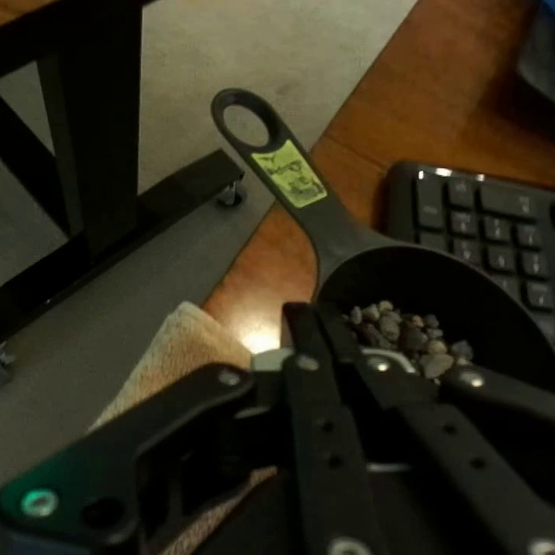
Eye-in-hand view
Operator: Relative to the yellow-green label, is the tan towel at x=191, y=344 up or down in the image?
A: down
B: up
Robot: A: down
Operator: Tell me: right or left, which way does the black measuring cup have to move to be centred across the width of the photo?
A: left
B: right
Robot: A: left
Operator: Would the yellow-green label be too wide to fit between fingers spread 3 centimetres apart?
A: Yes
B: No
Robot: B: No
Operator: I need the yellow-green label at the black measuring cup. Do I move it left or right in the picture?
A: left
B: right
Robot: B: right
